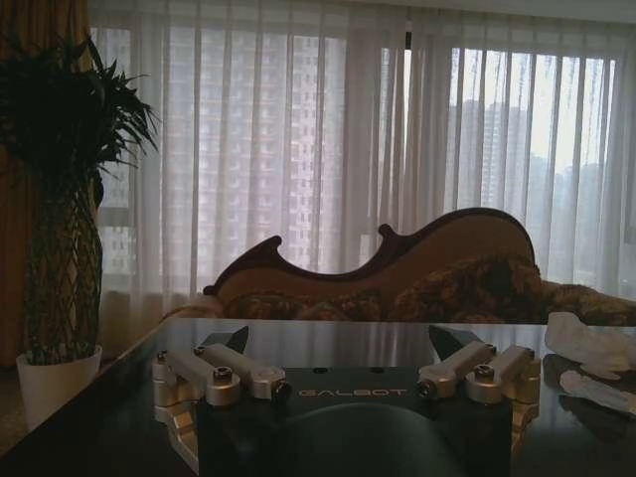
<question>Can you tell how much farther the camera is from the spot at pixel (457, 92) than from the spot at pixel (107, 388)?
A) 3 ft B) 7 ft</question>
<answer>B) 7 ft</answer>
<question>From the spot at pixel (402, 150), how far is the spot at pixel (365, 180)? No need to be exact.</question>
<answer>1 ft.</answer>
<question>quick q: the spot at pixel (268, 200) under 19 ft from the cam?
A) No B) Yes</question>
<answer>B) Yes</answer>
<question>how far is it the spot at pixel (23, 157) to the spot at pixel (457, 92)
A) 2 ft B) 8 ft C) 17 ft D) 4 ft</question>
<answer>B) 8 ft</answer>
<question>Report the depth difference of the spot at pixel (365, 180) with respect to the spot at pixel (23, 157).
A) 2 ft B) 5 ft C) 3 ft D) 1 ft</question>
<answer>C) 3 ft</answer>
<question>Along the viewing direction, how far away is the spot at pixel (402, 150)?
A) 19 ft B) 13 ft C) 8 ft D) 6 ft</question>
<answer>C) 8 ft</answer>
